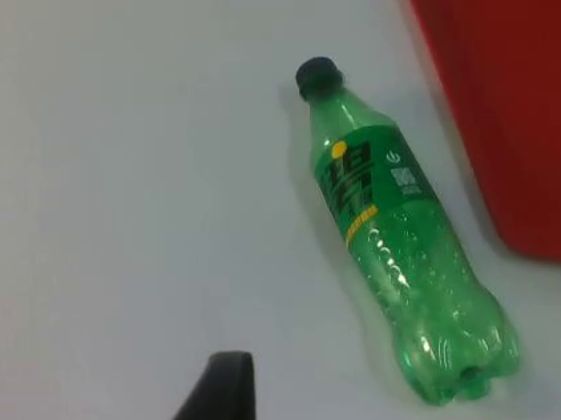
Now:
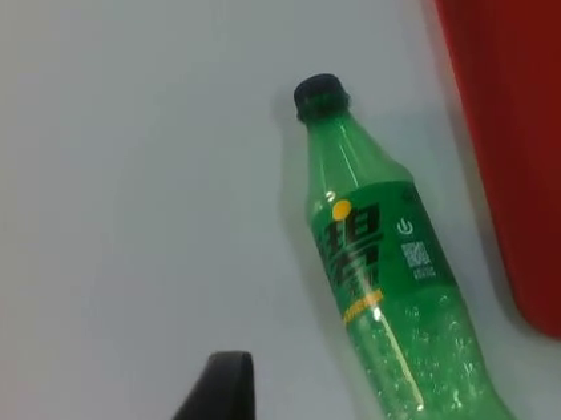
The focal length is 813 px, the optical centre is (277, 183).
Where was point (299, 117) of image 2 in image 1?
[301, 94]
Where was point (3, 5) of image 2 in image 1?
[52, 32]
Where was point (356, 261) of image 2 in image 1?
[353, 187]
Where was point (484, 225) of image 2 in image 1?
[466, 176]
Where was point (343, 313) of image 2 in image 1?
[345, 234]
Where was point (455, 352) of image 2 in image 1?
[440, 247]
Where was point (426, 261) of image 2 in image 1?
[412, 181]
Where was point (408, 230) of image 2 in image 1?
[396, 159]
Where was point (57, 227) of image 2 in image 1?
[101, 191]
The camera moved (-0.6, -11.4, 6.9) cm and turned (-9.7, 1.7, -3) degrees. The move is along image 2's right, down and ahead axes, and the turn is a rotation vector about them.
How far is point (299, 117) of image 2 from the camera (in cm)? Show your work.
In image 1: (301, 94)
Lens distortion: small
With the camera's turn undone = (301, 94) rotated by (9.7, -1.7, 3) degrees = (286, -48)
Shift in y = -48 - 117 = -165 px
Pixels from centre = -48 - 183 = -231 px
Depth = (focal length · move down - pixels from centre · move ahead) / shift = (813 · (-11.4) - (-231) · 6.9) / (-165) = (-9268.2 - (-1593.9)) / (-165) = -7674.3 / (-165) = 46.5 cm
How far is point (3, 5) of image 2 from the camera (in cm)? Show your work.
In image 1: (52, 32)
Lens distortion: small
With the camera's turn undone = (52, 32) rotated by (9.7, -1.7, 3) degrees = (26, -132)
Shift in y = -132 - 5 = -137 px
Pixels from centre = -132 - 183 = -315 px
Depth = (focal length · move down - pixels from centre · move ahead) / shift = (813 · (-11.4) - (-315) · 6.9) / (-137) = (-9268.2 - (-2173.5)) / (-137) = -7094.7 / (-137) = 51.8 cm
